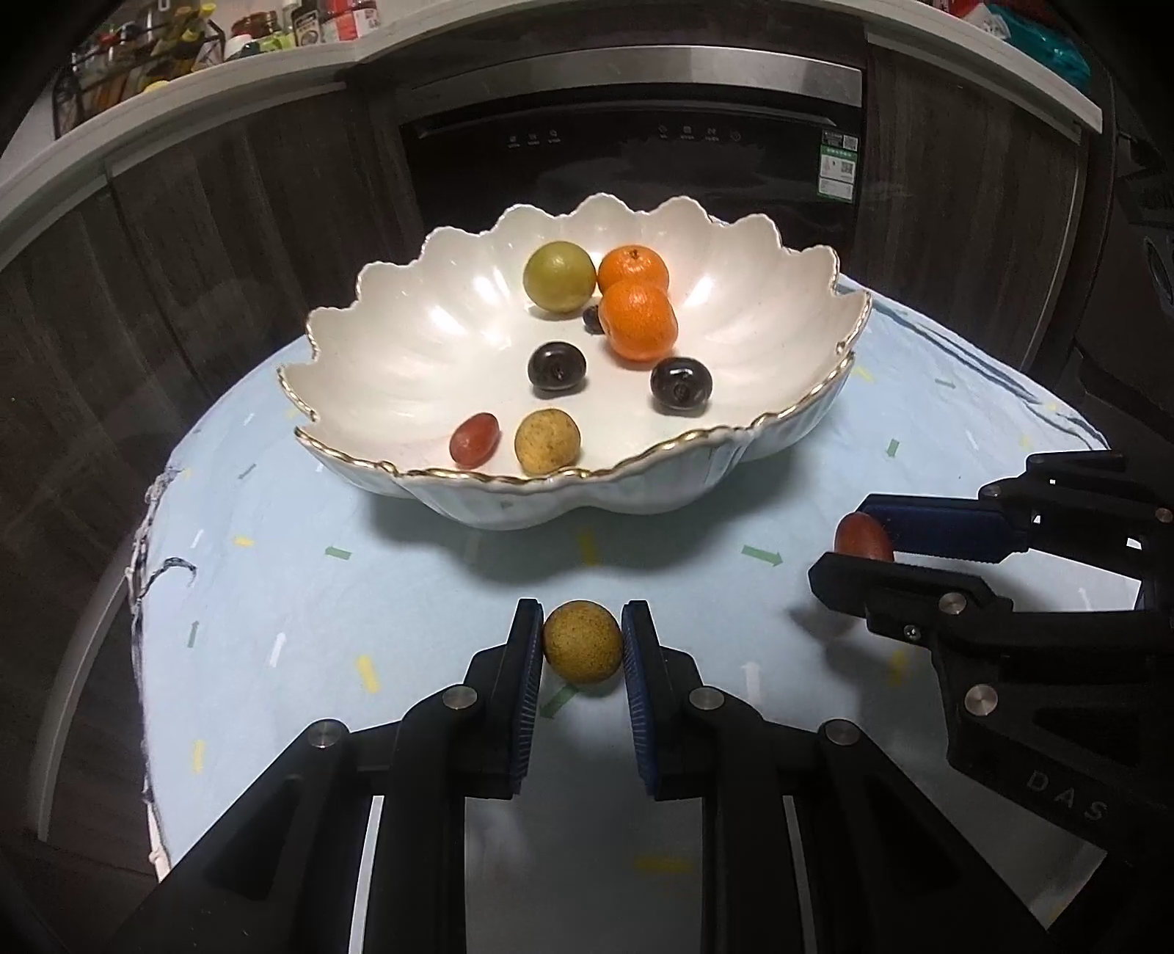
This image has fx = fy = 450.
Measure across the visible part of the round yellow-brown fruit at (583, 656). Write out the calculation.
True size ≈ 2.4 cm
Endpoints: (583, 600), (583, 687)
Apparent size = 687 - 600 = 87 px
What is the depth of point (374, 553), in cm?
18.1
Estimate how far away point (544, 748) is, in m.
0.126
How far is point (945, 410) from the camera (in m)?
0.196
